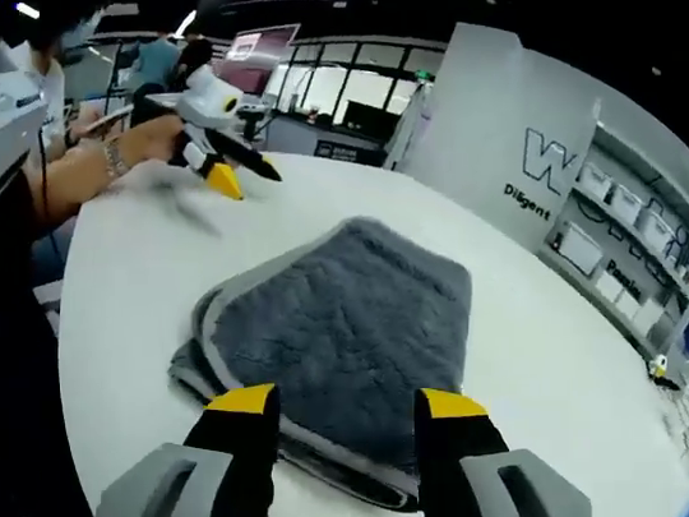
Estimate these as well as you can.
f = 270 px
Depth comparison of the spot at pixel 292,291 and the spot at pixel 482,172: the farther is the spot at pixel 482,172.
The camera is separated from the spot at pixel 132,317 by 0.158 m.
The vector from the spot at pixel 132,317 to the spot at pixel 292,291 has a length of 0.136 m.
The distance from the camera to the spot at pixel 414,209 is 0.684 m.
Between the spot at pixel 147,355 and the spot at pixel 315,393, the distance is 0.120 m.
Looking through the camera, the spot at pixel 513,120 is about 2.034 m away.
